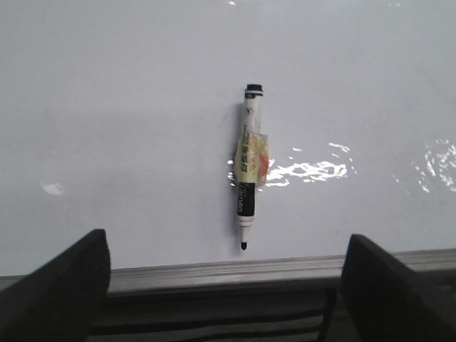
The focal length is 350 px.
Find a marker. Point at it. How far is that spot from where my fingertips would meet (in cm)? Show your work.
Where the fingertips would meet: pixel (227, 256), depth ≈ 11.6 cm
Marker: pixel (249, 158), depth ≈ 27.9 cm
Forward = object depth - fingertip depth = 27.9 - 11.6 = 16.3 cm
Right of the fingertips ≈ 1.7 cm
Down from the fingertips ≈ -3.2 cm
Total distance = √(forward² + right² + down²) = √(16.3² + 1.7² + (-3.2)²) = 16.7 cm
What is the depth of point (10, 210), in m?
0.296
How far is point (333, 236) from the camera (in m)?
0.312
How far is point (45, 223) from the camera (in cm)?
29.8
